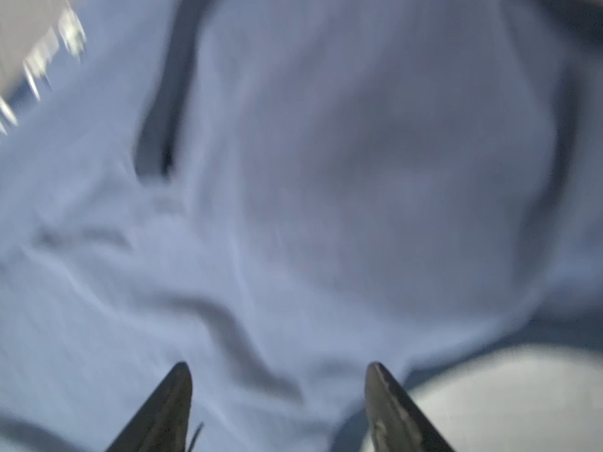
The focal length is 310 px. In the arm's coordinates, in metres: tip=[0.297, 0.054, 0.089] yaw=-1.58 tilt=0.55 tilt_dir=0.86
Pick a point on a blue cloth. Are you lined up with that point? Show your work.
Blue cloth: pixel (449, 181)
Where the gripper would land: (343, 284)
Gap right in the image ≈ 0.047 m
Gap up in the image ≈ 0.053 m
Image right, in the arm's axes = (cos(yaw), sin(yaw)) = (cos(-1.58), sin(-1.58)) = (-0.009, -1.000)
Image up, in the arm's axes = (-sin(yaw), cos(yaw)) = (1.000, -0.009)
Move = gap right × image right + gap up × image up = 0.047 × (-0.009, -1.000) + 0.053 × (1.000, -0.009) = (0.053, -0.047) m
New position = tip + move = (0.297, 0.054) + (0.053, -0.047) = (0.350, 0.007) m
Distance to move = √(0.053² + (-0.047)²) = 0.071 m
Lined up (within 0.02 m)? 0.071 ≥ 0.02, so no
